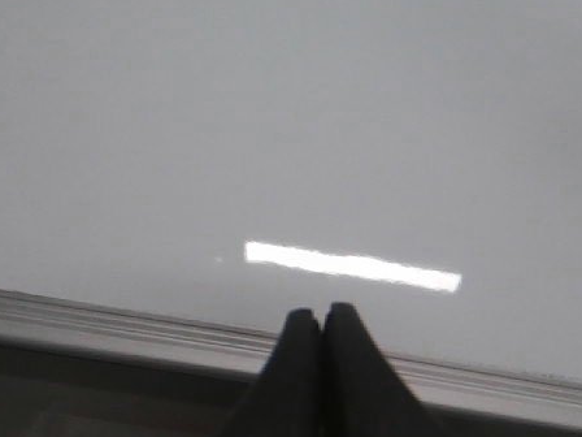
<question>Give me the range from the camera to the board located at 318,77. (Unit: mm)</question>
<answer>About 275 millimeters.</answer>
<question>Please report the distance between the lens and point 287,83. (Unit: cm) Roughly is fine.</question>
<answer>About 28 centimeters.</answer>
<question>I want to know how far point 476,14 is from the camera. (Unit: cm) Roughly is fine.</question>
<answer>About 28 centimeters.</answer>
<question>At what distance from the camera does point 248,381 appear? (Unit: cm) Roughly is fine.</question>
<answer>About 26 centimeters.</answer>
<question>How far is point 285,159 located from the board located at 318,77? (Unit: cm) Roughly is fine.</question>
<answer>About 4 centimeters.</answer>
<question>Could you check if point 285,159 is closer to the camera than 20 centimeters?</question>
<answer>No.</answer>
